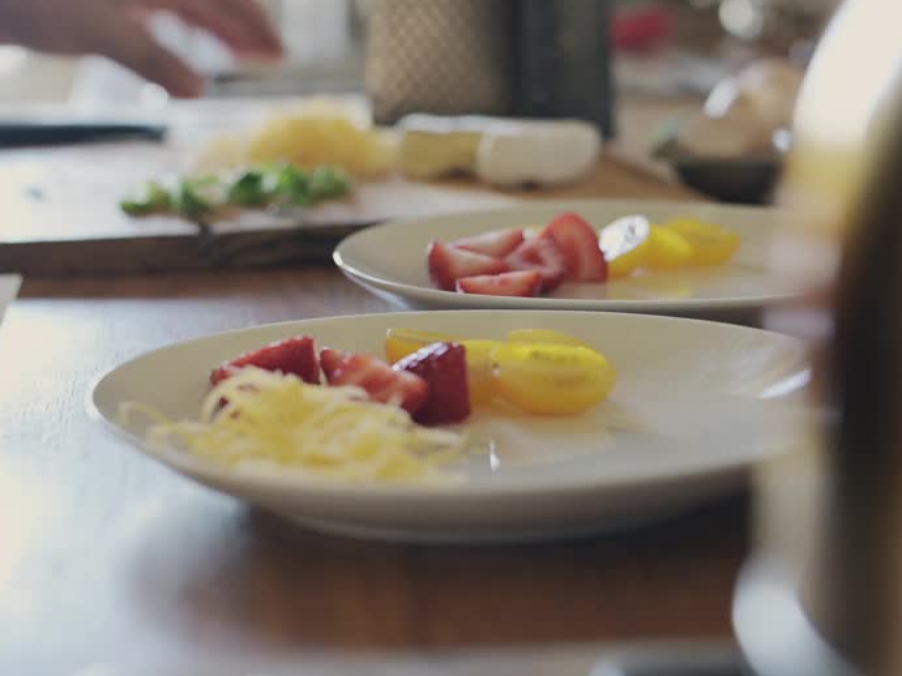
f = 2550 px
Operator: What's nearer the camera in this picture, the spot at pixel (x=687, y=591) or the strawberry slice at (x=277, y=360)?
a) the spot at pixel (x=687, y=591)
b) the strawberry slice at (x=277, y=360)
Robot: a
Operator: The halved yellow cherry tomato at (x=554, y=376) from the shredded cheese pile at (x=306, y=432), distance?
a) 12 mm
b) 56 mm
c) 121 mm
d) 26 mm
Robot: c
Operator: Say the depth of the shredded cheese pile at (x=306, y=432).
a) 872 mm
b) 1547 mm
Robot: a
